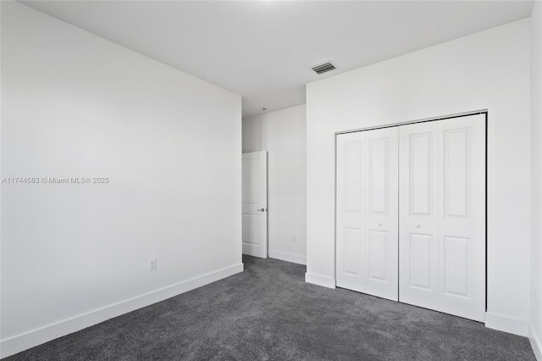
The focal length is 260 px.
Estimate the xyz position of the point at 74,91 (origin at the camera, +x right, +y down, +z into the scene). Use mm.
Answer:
(-1842, -836, 2473)

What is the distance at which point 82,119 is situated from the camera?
2.53 meters

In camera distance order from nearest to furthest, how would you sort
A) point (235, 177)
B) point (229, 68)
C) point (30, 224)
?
1. point (30, 224)
2. point (229, 68)
3. point (235, 177)

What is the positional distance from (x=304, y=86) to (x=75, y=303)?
3.70 meters

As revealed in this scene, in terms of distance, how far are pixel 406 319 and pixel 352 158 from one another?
1.87 metres

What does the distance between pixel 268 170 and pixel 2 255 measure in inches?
150

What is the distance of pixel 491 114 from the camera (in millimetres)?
2484

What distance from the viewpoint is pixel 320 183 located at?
3.63 m

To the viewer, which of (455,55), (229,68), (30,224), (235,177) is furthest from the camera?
(235,177)

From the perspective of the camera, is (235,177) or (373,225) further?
(235,177)

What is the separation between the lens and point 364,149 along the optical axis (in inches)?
130

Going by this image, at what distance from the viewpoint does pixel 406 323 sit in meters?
2.54

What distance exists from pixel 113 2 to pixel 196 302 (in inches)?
119

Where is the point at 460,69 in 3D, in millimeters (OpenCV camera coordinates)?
(1904, -1112, 2658)

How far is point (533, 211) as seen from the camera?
7.23 feet

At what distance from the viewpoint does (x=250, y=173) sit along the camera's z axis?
532 centimetres

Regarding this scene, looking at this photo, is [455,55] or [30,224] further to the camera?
[455,55]

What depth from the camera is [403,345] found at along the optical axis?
7.20ft

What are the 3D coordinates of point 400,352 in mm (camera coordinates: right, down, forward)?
(1035, 1365, 2104)

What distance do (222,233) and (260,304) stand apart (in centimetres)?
129

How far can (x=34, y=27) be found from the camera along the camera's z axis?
224 centimetres

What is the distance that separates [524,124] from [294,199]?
320 centimetres
